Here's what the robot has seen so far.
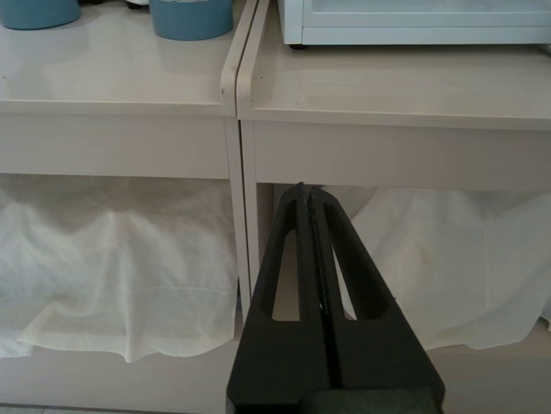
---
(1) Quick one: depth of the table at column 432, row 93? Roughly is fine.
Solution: 17 inches.
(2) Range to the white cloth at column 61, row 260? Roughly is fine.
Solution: 29 inches.
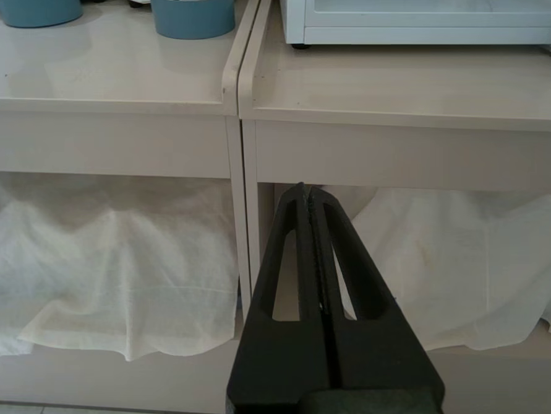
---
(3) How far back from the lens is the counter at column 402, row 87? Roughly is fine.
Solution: 18 inches.
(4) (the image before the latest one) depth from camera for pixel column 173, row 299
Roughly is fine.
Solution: 29 inches.
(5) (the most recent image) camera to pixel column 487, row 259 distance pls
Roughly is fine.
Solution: 27 inches.
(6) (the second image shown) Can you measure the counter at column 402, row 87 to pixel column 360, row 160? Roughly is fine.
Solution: 4 inches.
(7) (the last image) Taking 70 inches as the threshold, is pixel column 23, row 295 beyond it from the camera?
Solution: Nope.
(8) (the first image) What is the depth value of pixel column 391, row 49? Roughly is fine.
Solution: 21 inches.
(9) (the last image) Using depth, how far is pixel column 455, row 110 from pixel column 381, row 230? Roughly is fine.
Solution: 11 inches.
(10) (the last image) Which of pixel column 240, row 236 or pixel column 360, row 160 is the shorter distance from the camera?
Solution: Pixel column 360, row 160.
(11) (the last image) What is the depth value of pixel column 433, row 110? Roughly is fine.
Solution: 16 inches.
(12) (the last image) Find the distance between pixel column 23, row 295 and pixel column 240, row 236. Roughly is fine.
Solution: 20 inches.
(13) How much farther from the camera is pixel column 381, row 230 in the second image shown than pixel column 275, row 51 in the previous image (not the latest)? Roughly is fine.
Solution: 5 inches.
